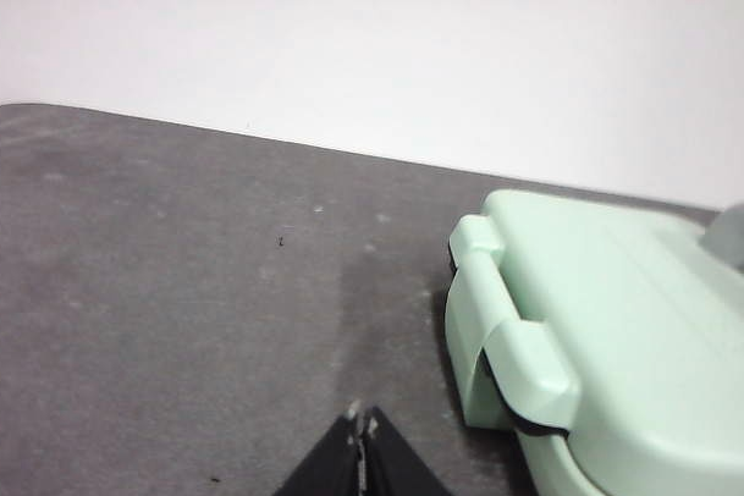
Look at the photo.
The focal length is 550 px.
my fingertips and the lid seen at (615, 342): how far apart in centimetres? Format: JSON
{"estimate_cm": 16.4}
